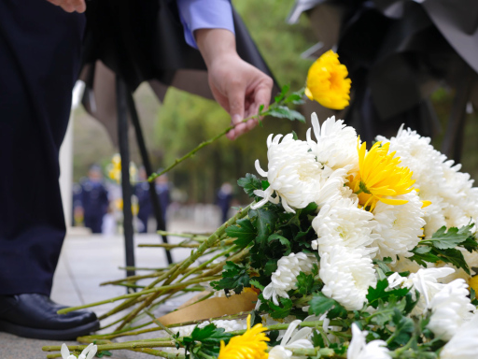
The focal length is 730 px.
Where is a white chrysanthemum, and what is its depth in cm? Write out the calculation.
Pixel: (289, 173)
Edges: (287, 135), (292, 211)
Size in pixels = √((292 - 287)² + (211 - 135)²) = 76 px
True size ≈ 10.5 cm
Distance from the camera = focal length · true size / size in pixels = 730 · 10.5 / 76 = 100.9 cm
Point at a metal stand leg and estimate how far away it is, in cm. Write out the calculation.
Pixel: (125, 173)
Edges: (118, 76), (129, 276)
Size in pixels = √((129 - 118)² + (276 - 76)²) = 200 px
True size ≈ 46.8 cm
Distance from the camera = focal length · true size / size in pixels = 730 · 46.8 / 200 = 170.8 cm
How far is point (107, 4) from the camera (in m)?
1.74
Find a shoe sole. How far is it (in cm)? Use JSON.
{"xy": [19, 330], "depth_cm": 135.8}
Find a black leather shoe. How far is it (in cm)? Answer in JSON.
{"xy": [21, 316], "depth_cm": 135.8}
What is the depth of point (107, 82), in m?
2.08
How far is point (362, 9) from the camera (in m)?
2.00
